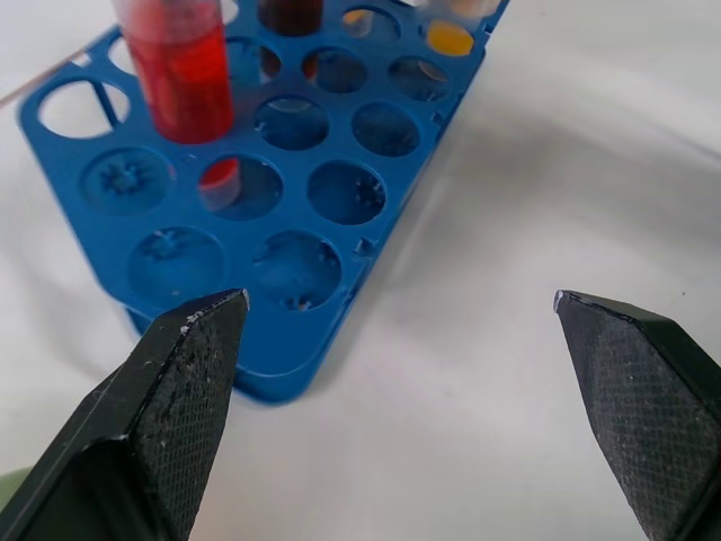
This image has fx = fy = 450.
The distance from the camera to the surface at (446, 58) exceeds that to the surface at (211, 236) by 5.8 cm.
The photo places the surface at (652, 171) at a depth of 25.6 cm.
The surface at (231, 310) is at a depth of 9.0 cm.
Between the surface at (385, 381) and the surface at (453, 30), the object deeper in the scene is the surface at (453, 30).
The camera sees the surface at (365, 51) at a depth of 19.1 cm.
